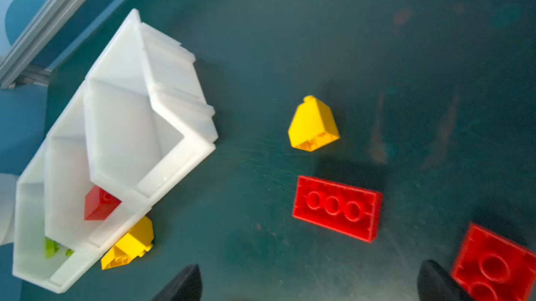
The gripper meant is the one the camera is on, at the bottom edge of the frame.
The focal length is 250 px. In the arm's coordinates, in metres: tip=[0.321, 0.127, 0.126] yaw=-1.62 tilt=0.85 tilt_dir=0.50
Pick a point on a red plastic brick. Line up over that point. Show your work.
Red plastic brick: pixel (341, 207)
Going straight down, the gripper lands at: (366, 241)
Error right in the picture ≈ -0.017 m
Error up in the picture ≈ 0.022 m
Picture right, in the arm's axes = (cos(yaw), sin(yaw)) = (cos(-1.62), sin(-1.62)) = (-0.049, -0.999)
Picture up, in the arm's axes = (-sin(yaw), cos(yaw)) = (0.999, -0.049)
Move = error right · picture right + error up · picture up = -0.017 · (-0.049, -0.999) + 0.022 · (0.999, -0.049) = (0.023, 0.016) m
Target = tip + move = (0.321, 0.127) + (0.023, 0.016) = (0.344, 0.143) m
Length of the move = √(0.023² + 0.016²) = 0.028 m
Lined up to begin with (within 0.02 m)? 0.028 ≥ 0.02, so no
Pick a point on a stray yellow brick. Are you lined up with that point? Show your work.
Stray yellow brick: pixel (134, 244)
Going straight down, the gripper lands at: (366, 241)
Error right in the picture ≈ -0.293 m
Error up in the picture ≈ -0.022 m
Picture right, in the arm's axes = (cos(yaw), sin(yaw)) = (cos(-1.62), sin(-1.62)) = (-0.049, -0.999)
Picture up, in the arm's axes = (-sin(yaw), cos(yaw)) = (0.999, -0.049)
Move = error right · picture right + error up · picture up = -0.293 · (-0.049, -0.999) + (-0.022) · (0.999, -0.049) = (-0.008, 0.294) m
Target = tip + move = (0.321, 0.127) + (-0.008, 0.294) = (0.313, 0.421) m
Length of the move = √((-0.008)² + 0.294²) = 0.294 m
Lined up (within 0.02 m)? 0.294 ≥ 0.02, so no
